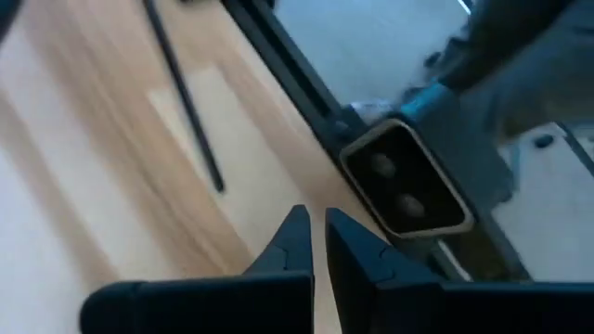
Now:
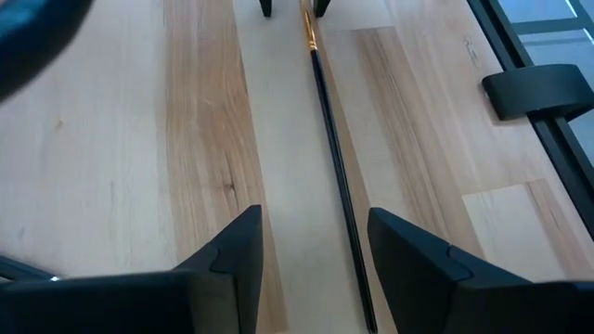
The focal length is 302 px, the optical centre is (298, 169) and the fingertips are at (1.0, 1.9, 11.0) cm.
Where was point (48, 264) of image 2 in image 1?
out of view
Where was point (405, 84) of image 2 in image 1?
out of view
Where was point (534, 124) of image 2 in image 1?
[227, 6]
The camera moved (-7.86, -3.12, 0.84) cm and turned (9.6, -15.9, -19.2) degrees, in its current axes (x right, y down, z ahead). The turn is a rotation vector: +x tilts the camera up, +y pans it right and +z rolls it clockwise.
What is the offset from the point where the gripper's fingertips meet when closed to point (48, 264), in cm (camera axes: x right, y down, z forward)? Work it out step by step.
In image 1: out of view, so can't triangulate
Depth by eye ≈ 11.1 cm
Right of the camera = (x - centre x) * depth / focal length = (48 - 298) * 11.1 / 302 = -9.2 cm
Down from the camera = (y - centre y) * depth / focal length = (264 - 169) * 11.1 / 302 = 3.5 cm
From the fingertips = (right, down, depth) - fingertips = (-9.2, 3.5, 11.1) - (1.0, 1.9, 11.0) = (-10.2, 1.6, 0.1) cm
If I closed now, would that point be between the fingertips? no
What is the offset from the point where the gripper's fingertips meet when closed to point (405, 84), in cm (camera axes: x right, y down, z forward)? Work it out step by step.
In image 1: out of view, so can't triangulate
Depth by eye ≈ 15.7 cm
Right of the camera = (x - centre x) * depth / focal length = (405 - 298) * 15.7 / 302 = 5.6 cm
Down from the camera = (y - centre y) * depth / focal length = (84 - 169) * 15.7 / 302 = -4.4 cm
From the fingertips = (right, down, depth) - fingertips = (5.6, -4.4, 15.7) - (1.0, 1.9, 11.0) = (4.6, -6.3, 4.7) cm
If I closed now, would that point be between the fingertips? no
